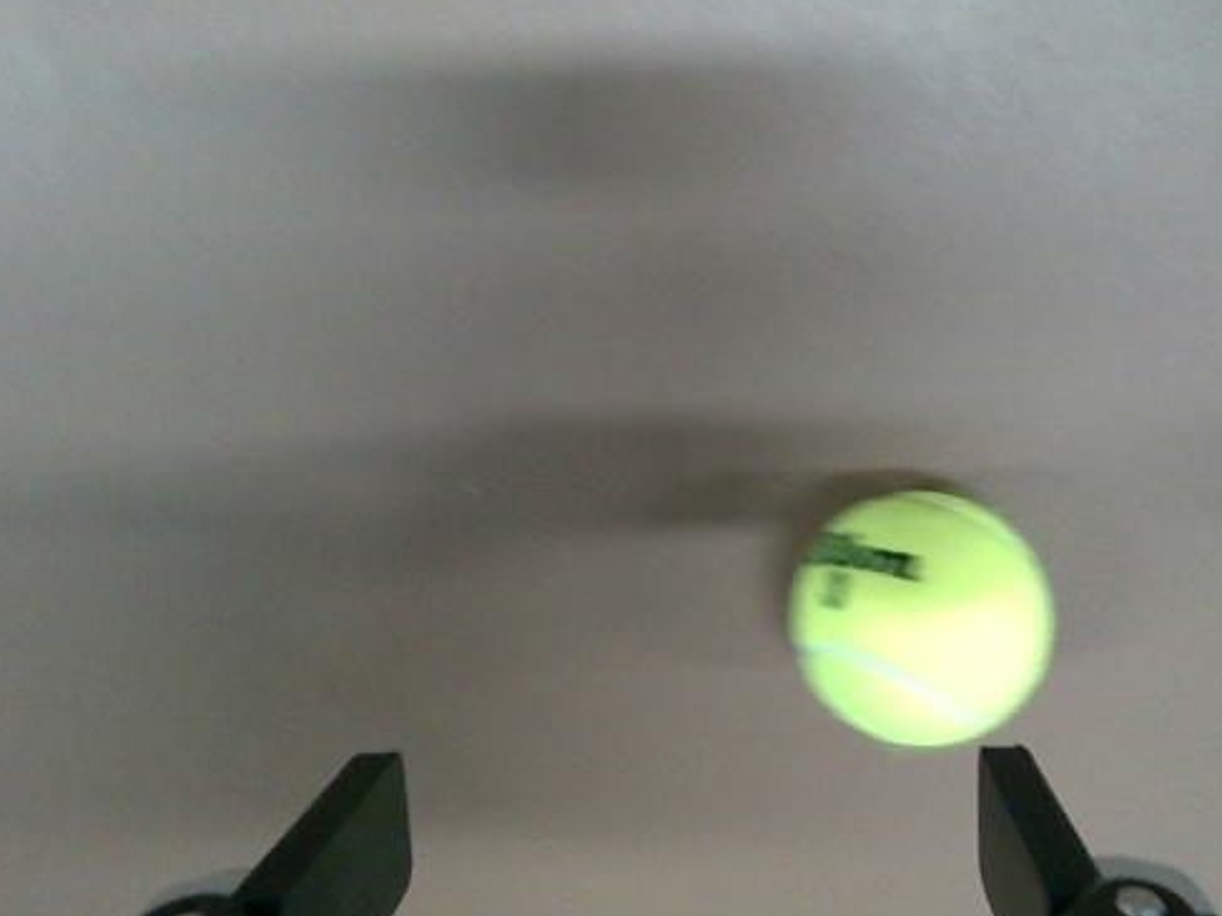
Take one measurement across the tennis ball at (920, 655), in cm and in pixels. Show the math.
Actual size ~ 6.8 cm
Edge pixels: (920, 490), (920, 746)
Size in pixels = 746 - 490 = 256 px
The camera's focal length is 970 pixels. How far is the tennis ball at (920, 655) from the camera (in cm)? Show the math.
Distance from the camera = focal length * actual size / size in pixels = 970 * 6.8 / 256 = 25.8 cm
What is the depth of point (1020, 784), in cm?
13.4
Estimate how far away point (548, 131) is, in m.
0.26
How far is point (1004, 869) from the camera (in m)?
0.13
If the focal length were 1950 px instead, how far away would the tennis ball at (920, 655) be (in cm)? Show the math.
Distance from the camera = focal length * actual size / size in pixels = 1950 * 6.8 / 256 = 51.8 cm
